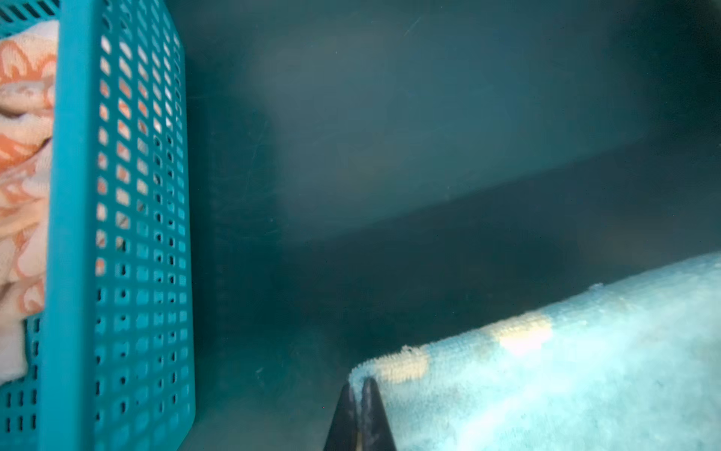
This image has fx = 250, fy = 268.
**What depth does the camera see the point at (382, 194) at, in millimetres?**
About 184 millimetres.

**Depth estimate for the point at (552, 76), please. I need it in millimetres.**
About 191 millimetres.

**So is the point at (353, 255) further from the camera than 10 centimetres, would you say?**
Yes.

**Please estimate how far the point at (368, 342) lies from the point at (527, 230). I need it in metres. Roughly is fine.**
About 0.13 metres.

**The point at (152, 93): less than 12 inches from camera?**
Yes.

